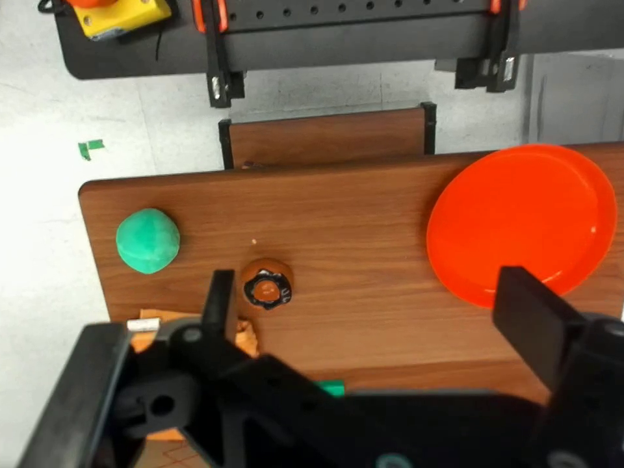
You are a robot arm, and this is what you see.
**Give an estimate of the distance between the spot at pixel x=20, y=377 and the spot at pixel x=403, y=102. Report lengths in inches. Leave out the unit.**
59.0

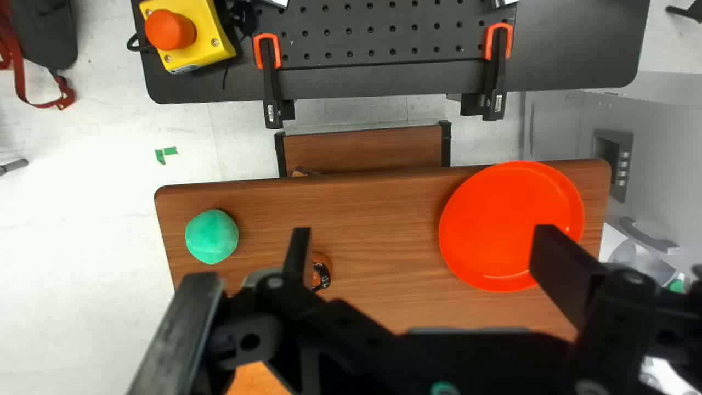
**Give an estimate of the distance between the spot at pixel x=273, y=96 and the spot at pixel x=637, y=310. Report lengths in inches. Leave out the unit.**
17.5

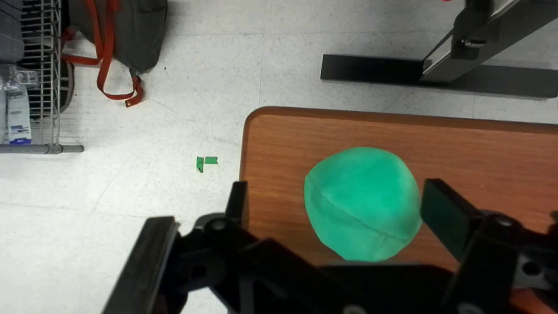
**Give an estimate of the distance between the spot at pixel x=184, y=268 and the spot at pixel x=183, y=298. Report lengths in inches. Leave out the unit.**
0.4

